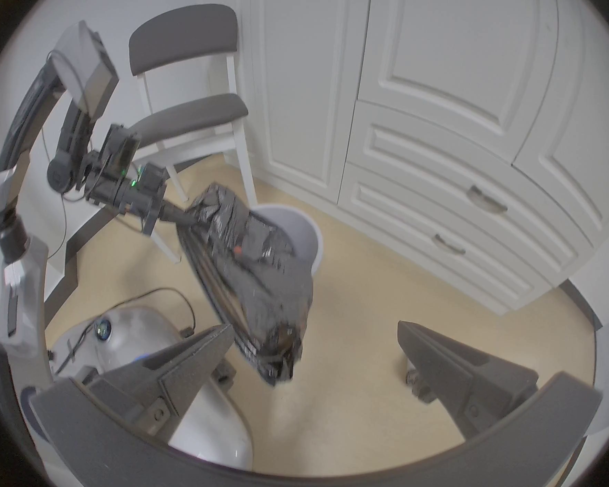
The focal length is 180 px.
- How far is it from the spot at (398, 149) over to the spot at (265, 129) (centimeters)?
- about 50.2 cm
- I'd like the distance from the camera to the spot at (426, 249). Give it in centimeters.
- about 51.7 cm
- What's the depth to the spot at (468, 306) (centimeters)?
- about 48.2 cm
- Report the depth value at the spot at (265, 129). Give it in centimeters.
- about 61.5 cm
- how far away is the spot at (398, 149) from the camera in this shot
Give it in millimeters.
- about 382 mm
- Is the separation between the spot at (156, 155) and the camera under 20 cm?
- no
